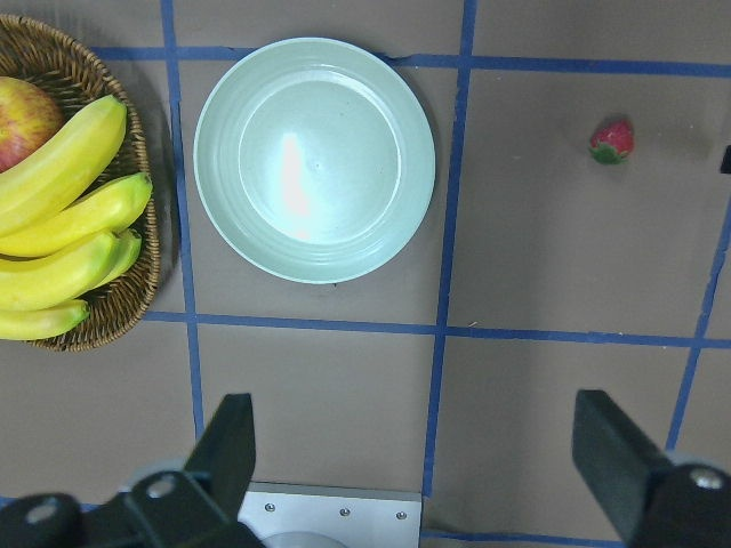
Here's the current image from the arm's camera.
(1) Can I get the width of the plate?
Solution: 19.6 centimeters
